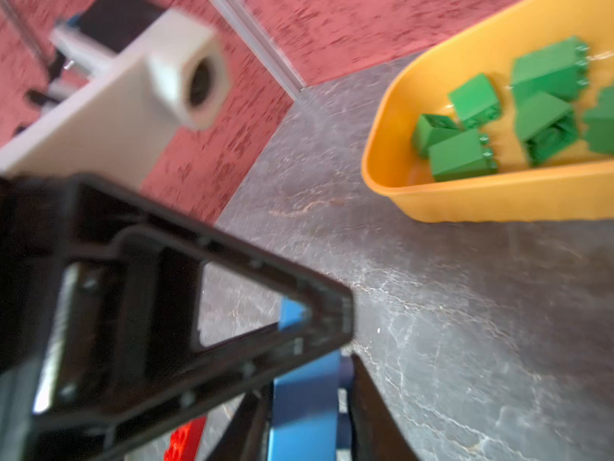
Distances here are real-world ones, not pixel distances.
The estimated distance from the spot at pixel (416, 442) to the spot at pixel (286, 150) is 48.4 cm.
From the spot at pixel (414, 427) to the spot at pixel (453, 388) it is 3.6 cm.
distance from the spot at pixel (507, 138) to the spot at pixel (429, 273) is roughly 12.9 cm
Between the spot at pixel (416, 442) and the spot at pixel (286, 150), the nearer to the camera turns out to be the spot at pixel (416, 442).
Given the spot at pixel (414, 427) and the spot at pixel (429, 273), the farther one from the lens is the spot at pixel (429, 273).
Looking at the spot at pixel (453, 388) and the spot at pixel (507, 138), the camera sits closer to the spot at pixel (453, 388).
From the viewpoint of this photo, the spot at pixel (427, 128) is 25.1 cm away.
